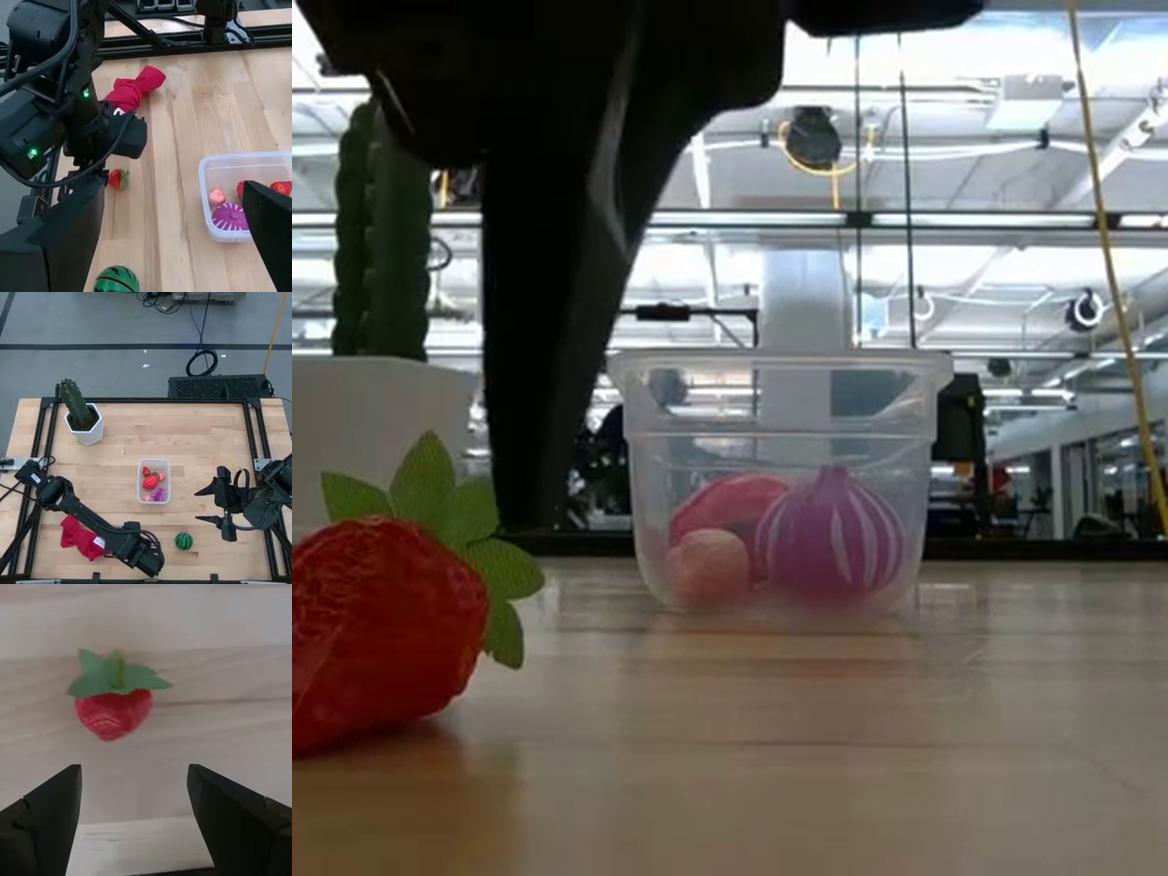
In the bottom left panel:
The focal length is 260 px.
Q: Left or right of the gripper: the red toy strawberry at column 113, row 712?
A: Left
